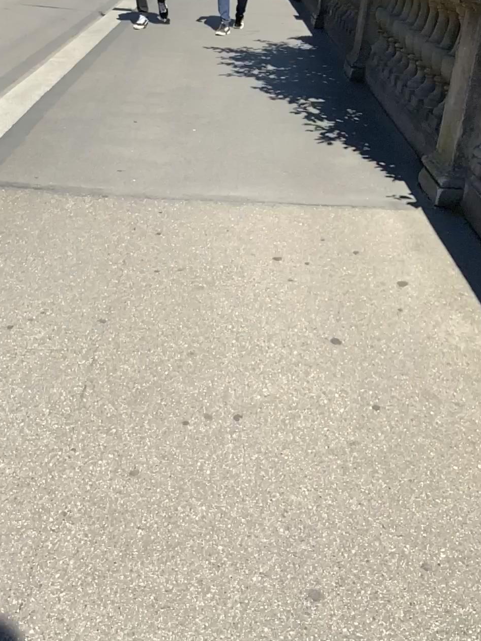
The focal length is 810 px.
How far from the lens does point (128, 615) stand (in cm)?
164

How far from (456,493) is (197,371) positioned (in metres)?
0.84

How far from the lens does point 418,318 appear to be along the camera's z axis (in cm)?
291

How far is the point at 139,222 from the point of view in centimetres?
352

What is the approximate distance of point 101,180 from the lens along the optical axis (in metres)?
3.93

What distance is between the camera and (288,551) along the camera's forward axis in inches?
72.1

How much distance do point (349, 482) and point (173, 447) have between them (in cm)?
46

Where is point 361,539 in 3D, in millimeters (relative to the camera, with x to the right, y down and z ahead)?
(274, 498, 1883)

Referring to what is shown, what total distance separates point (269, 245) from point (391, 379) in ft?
3.47

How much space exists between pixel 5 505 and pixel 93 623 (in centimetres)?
41

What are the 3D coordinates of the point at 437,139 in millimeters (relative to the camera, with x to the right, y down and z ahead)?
(1026, -947, 4220)

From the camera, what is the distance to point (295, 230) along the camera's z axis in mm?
3563

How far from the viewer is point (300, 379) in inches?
97.8

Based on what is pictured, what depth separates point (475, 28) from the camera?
3793 millimetres

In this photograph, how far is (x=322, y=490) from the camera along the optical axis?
2030 mm

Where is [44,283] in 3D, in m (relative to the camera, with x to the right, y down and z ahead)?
(-0.71, -0.13, 2.93)

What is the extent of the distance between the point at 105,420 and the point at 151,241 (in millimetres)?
1281
